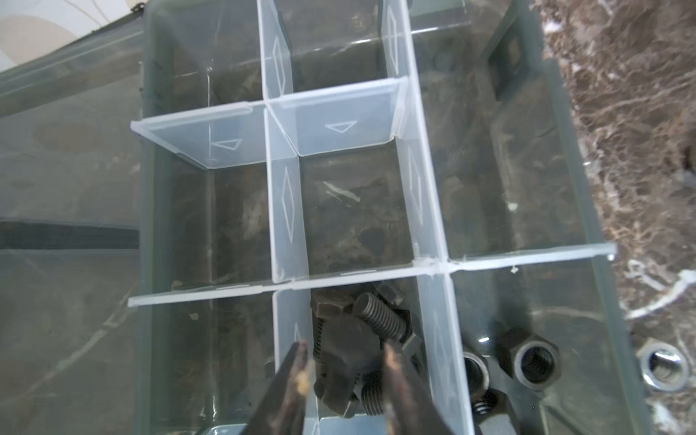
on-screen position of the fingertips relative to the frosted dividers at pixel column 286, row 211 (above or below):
below
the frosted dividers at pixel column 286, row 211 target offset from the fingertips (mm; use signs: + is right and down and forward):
-28, -37, 43
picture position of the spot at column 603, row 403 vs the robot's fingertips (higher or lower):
lower
